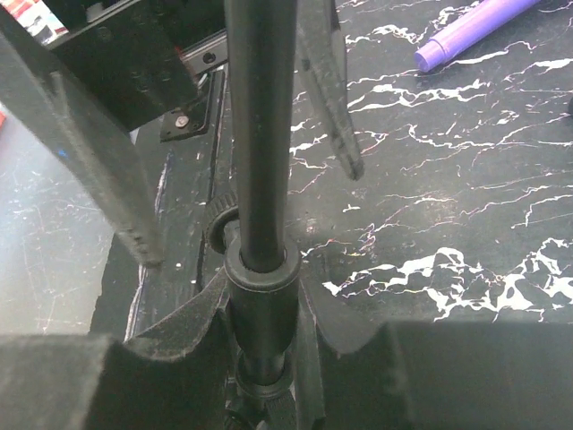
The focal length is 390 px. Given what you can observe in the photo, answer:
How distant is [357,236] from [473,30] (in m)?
0.26

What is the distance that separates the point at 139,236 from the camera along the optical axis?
0.441 feet

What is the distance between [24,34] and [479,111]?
1.253 ft

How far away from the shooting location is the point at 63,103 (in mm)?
123

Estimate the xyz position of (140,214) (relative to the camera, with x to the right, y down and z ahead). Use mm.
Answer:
(-55, 0, 142)

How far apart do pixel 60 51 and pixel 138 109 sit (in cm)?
3.8

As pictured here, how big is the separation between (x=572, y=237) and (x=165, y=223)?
383mm

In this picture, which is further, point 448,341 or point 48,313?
point 48,313

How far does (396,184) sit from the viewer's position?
372 millimetres

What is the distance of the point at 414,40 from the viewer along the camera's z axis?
1.533 ft

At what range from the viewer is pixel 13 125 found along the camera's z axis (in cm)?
69.0

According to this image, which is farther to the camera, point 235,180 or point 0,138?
point 0,138

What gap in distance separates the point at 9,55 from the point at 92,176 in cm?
4.2

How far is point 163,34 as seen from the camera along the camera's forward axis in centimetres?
15.1

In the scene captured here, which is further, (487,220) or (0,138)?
(0,138)

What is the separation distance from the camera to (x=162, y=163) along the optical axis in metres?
0.50

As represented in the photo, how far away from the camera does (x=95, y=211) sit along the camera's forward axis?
19.21 inches

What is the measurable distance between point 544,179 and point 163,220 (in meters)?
0.38

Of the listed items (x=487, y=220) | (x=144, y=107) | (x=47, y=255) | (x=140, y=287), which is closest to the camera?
(x=144, y=107)

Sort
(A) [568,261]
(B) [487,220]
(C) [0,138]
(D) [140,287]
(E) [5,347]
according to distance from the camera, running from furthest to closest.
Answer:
(C) [0,138], (D) [140,287], (B) [487,220], (A) [568,261], (E) [5,347]

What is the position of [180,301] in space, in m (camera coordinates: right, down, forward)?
(-0.106, 0.086, 0.380)

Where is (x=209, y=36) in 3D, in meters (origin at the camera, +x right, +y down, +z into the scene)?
(-0.035, -0.081, 0.174)

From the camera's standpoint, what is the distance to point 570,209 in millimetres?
311
